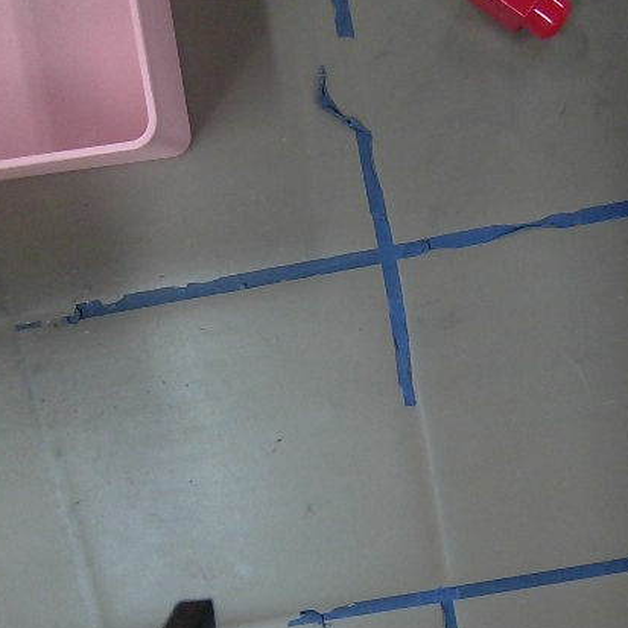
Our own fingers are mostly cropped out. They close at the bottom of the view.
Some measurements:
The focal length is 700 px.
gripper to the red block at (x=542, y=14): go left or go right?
Right.

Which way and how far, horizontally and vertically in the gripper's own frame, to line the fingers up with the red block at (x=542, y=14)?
3.3 inches to the right / 9.2 inches up.

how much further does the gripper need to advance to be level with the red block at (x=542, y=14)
10.6 inches.

